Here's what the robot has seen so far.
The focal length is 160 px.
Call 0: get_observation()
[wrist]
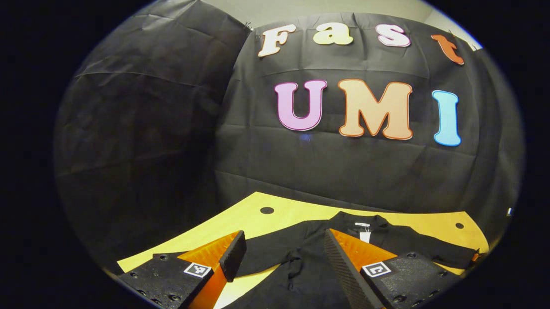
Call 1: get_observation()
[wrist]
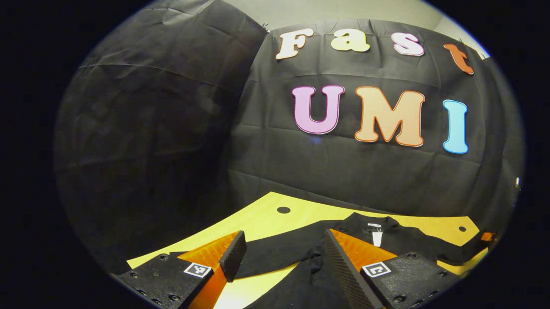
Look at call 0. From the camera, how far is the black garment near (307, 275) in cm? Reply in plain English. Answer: As far as I can tell, the black garment near (307, 275) is 24.0 cm from the camera.
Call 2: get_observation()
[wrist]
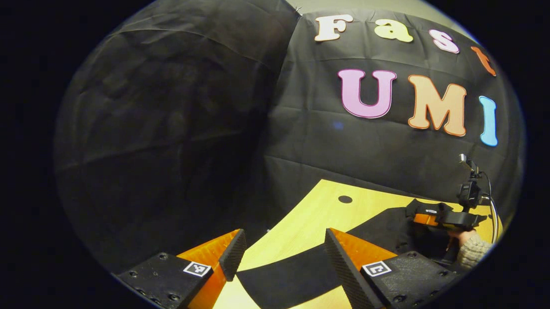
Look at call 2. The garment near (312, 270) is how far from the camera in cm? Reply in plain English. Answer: The garment near (312, 270) lies at roughly 22.4 cm from the camera.
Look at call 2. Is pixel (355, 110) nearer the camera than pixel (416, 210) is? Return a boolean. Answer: False
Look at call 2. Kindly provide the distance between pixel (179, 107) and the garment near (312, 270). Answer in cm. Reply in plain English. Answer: The distance separating pixel (179, 107) and the garment near (312, 270) is roughly 54.8 cm.
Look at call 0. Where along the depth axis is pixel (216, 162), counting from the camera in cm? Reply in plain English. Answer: As far as I can tell, pixel (216, 162) is 102.1 cm from the camera.
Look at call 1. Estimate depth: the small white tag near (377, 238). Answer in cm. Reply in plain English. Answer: As far as I can tell, the small white tag near (377, 238) is 34.4 cm from the camera.
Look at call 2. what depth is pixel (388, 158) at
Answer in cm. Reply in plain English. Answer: Pixel (388, 158) is at a depth of 62.8 cm.
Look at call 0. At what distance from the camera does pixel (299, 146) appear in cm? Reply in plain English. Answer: The depth of pixel (299, 146) is 79.3 cm.
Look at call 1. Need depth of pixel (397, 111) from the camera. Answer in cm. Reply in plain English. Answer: Pixel (397, 111) appears at a camera distance of 53.6 cm.
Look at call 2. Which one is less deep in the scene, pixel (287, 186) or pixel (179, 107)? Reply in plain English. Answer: Of pixel (287, 186) and pixel (179, 107), the shallower in depth is pixel (179, 107).
